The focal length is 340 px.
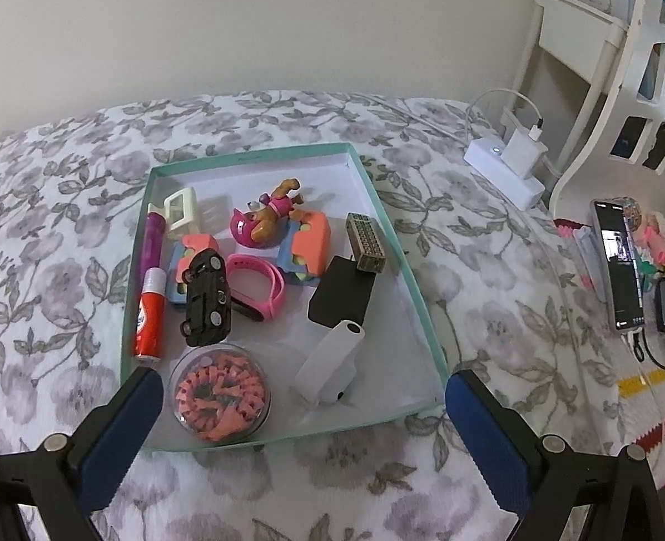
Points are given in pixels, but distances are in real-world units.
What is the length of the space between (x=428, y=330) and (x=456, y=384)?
0.159 m

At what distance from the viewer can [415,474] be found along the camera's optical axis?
8.28 inches

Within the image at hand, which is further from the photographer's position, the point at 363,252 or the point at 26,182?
the point at 26,182

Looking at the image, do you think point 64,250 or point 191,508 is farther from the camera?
point 64,250

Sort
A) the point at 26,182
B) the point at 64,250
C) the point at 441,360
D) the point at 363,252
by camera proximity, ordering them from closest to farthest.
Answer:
the point at 441,360, the point at 363,252, the point at 64,250, the point at 26,182

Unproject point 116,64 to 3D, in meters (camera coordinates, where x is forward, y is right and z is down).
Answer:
(0.439, -0.376, -0.372)

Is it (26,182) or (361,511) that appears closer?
(361,511)

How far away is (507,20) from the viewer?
0.428 m

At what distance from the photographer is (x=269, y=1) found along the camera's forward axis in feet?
1.339

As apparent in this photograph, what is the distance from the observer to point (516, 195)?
0.388 meters

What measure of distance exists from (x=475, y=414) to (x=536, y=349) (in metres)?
0.245

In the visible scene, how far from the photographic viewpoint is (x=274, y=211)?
0.300 metres

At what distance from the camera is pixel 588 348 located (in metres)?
0.280

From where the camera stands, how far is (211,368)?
0.701 ft

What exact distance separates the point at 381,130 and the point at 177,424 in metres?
0.436

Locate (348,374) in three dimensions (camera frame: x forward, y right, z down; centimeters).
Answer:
(23.7, 1.2, 7.4)

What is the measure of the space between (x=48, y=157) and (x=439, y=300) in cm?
60.7

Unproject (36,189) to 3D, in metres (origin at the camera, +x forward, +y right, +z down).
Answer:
(0.350, -0.427, -0.120)

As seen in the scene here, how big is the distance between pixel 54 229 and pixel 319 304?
33.8 centimetres

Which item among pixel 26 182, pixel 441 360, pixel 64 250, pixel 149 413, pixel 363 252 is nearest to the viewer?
pixel 149 413

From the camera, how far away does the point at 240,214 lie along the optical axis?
0.284m

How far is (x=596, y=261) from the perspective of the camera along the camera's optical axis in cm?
36.5

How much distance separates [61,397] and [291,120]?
442 millimetres
